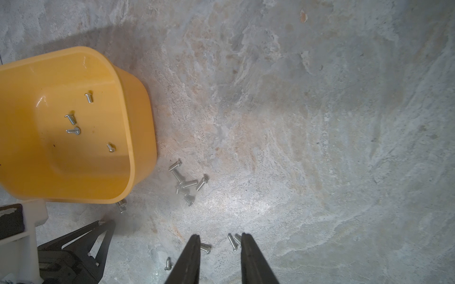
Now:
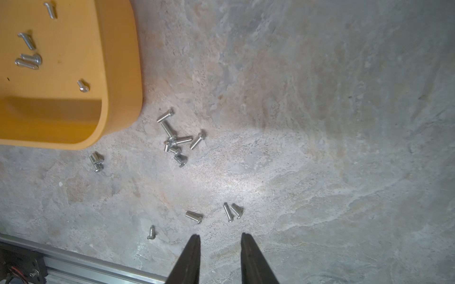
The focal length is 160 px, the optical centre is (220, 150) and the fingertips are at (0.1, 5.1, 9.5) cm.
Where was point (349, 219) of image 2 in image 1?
[337, 241]
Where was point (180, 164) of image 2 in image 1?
[189, 203]
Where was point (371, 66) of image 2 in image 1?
[329, 120]
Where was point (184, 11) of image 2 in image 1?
[185, 91]
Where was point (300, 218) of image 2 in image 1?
[295, 243]
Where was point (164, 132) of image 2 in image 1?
[174, 178]
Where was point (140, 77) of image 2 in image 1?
[154, 138]
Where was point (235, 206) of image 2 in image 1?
[238, 236]
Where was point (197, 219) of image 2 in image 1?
[206, 249]
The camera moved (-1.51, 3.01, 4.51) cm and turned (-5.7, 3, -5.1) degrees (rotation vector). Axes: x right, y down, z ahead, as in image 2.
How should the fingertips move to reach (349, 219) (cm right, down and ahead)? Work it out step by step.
In image 1: (337, 241)
Lens distortion: small
Without the rotation = (337, 241) rotated by (5.7, -3, 5.1) degrees = (312, 227)
Shift in x = 312 - 349 = -37 px
Pixels from centre = 312 - 220 = 92 px
Depth = (focal length · move right - pixels from centre · move ahead) / shift = (160 · (-1.51) - 92 · 4.51) / (-37) = (-241.6 - 414.92) / (-37) = -656.52 / (-37) = 17.7 cm
Right of the camera ≈ 14.3 cm
Down from the camera ≈ 7.2 cm
From the fingertips = (right, down, depth) - fingertips = (14.3, 7.2, 17.7) - (0.1, 5.1, 9.5) = (14.2, 2.1, 8.2) cm
Is that point where the fingertips would close? no
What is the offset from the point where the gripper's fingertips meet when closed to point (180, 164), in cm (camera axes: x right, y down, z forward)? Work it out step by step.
In image 1: (189, 203)
Lens distortion: small, but non-square pixels can throw off triangulation
Estimated depth ≈ 19.7 cm
Right of the camera = (x - centre x) · depth / focal length = (180 - 220) · 19.7 / 160 = -4.9 cm
Down from the camera = (y - centre y) · depth / focal length = (164 - 150) · 19.7 / 160 = 1.7 cm
From the fingertips = (right, down, depth) - fingertips = (-4.9, 1.7, 19.7) - (0.1, 5.1, 9.5) = (-5.0, -3.4, 10.2) cm
Is that point where the fingertips would close? no
